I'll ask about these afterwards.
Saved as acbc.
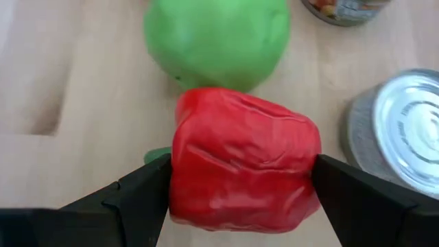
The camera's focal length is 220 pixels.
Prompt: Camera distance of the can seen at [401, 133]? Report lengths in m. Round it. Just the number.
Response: 0.13

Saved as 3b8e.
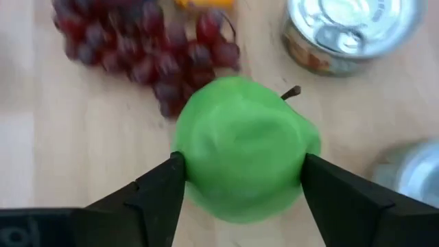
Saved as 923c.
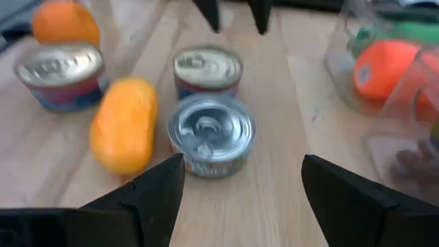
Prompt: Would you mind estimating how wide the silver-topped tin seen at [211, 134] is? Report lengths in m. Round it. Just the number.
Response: 0.08

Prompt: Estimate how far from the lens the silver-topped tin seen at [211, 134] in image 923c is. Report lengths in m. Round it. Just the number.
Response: 0.21

